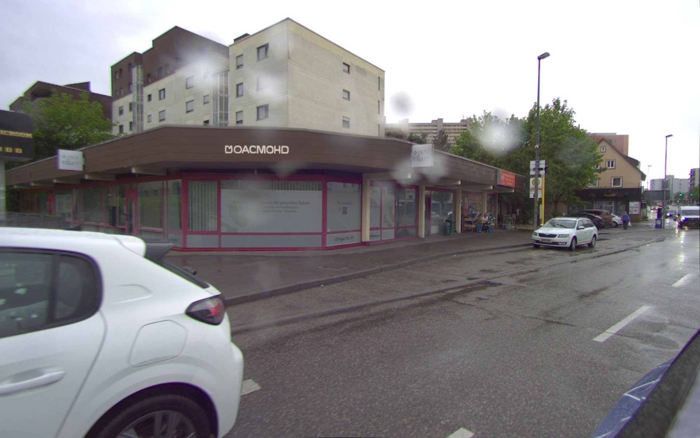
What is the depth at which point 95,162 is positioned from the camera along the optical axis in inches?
593

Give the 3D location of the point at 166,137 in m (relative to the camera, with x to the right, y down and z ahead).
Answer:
(-5.79, -2.43, 11.72)

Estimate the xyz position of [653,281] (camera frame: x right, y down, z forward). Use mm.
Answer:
(7546, 1574, 8859)

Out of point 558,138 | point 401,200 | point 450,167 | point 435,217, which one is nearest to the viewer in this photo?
point 450,167

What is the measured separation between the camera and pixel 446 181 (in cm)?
1833

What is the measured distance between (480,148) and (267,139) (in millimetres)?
26518

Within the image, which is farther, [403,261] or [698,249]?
[698,249]

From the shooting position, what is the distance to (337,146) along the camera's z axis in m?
12.1

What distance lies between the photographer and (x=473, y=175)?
19085 millimetres

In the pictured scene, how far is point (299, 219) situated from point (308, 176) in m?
1.59

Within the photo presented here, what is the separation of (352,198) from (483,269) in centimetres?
606

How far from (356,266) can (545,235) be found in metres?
11.8

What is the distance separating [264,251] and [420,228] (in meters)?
9.48

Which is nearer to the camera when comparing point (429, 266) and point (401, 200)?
point (429, 266)

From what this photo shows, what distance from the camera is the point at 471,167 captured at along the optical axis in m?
18.8

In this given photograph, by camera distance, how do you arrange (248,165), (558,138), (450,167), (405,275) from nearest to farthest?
(405,275)
(248,165)
(450,167)
(558,138)

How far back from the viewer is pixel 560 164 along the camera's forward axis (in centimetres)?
3075

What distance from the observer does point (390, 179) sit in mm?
16819

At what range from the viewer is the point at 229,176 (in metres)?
13.0

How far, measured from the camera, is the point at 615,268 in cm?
1100

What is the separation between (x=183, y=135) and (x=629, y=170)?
215 ft

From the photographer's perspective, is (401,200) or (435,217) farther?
(435,217)

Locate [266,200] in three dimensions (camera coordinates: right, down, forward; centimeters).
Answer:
(-288, -48, 1320)
